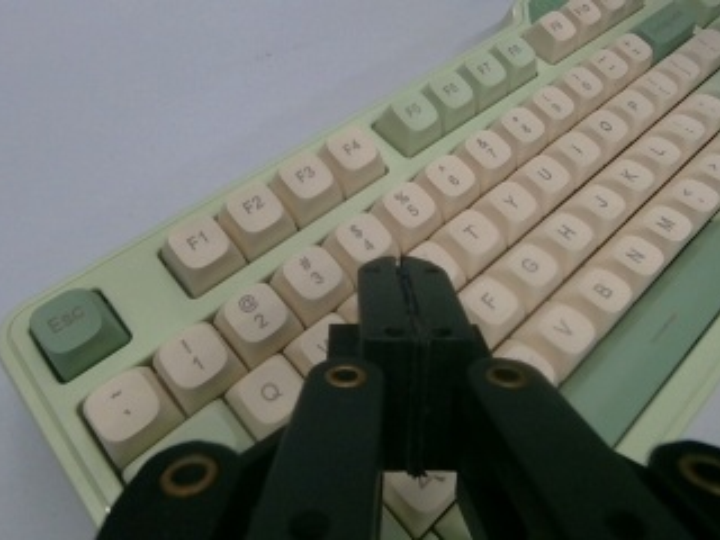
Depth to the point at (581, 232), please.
15.3 cm
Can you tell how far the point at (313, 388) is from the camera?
6.9 cm
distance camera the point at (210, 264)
13.2 cm
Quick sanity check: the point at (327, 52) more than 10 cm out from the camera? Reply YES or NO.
YES
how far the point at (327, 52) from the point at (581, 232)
16.1 cm
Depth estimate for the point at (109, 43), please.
24.3 cm
